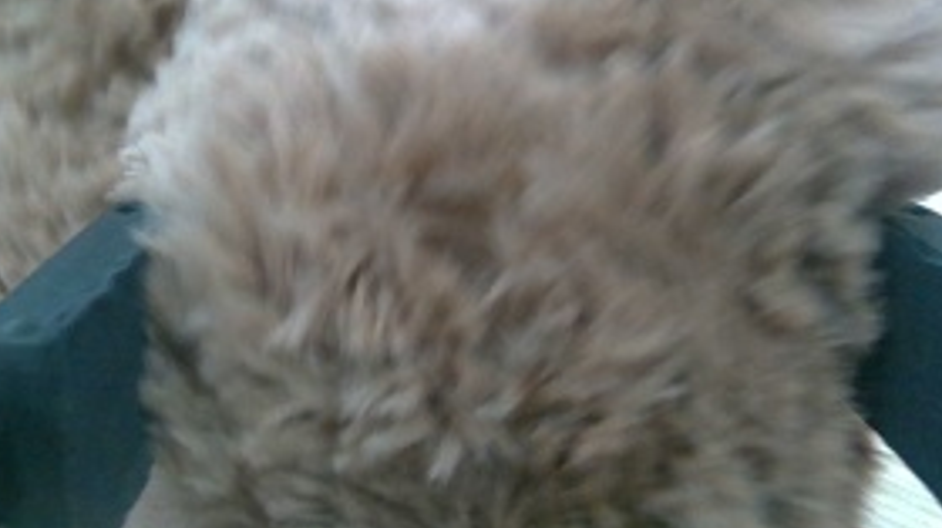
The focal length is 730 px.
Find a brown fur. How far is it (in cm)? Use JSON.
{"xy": [539, 126], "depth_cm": 7.6}
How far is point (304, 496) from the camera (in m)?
0.07
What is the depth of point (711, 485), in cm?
7.2
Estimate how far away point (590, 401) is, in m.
0.07
